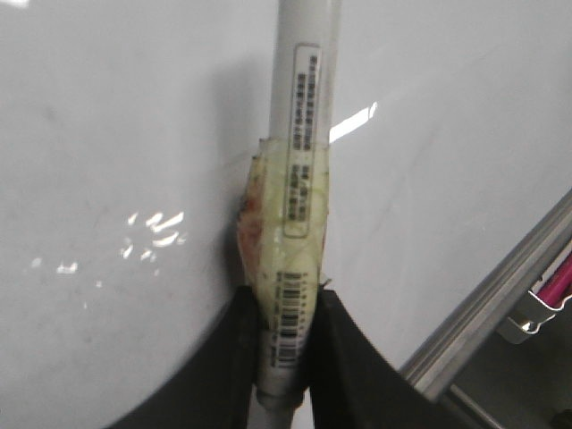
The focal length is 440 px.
Between the point at (144, 227) and the point at (419, 113), the one that lies farther from the camera is the point at (419, 113).
Between the point at (460, 318) and the point at (274, 274), the one that lies farther from the camera is the point at (460, 318).
Between the point at (483, 231) and the point at (28, 362), the one that lies farther from the camera is the point at (483, 231).
Between the barcode label at (287, 317) and the point at (424, 165), the one that lies farther from the camera is the point at (424, 165).
Along the camera's viewing axis, the marker at (303, 80) is 9.2 centimetres out.
Measured point to point, the point at (274, 274) and the marker at (303, 80) are 4.3 centimetres apart.
The straight-line distance between the point at (483, 231) and the barcode label at (287, 317) is 14.6 centimetres.
